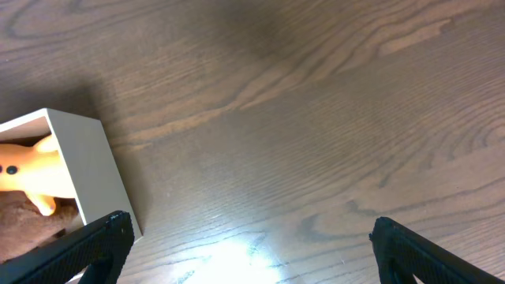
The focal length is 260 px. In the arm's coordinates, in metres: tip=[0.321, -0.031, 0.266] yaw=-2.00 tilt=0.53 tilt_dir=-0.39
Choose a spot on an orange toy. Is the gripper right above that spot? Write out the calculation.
Orange toy: pixel (34, 173)
Where the gripper would land: (254, 185)
Gap right in the picture ~ -0.267 m
Gap up in the picture ~ 0.014 m
Picture right, in the arm's axes = (cos(yaw), sin(yaw)) = (cos(-2.00), sin(-2.00)) = (-0.416, -0.909)
Picture up, in the arm's axes = (-sin(yaw), cos(yaw)) = (0.909, -0.416)
Move = gap right * picture right + gap up * picture up = -0.267 * (-0.416, -0.909) + 0.014 * (0.909, -0.416) = (0.124, 0.237) m
Goal = tip + move = (0.321, -0.031) + (0.124, 0.237) = (0.445, 0.206) m
Length of the move = sqrt(0.124**2 + 0.237**2) = 0.267 m
Lined up (within 0.02 m)? 0.267 >= 0.02, so no
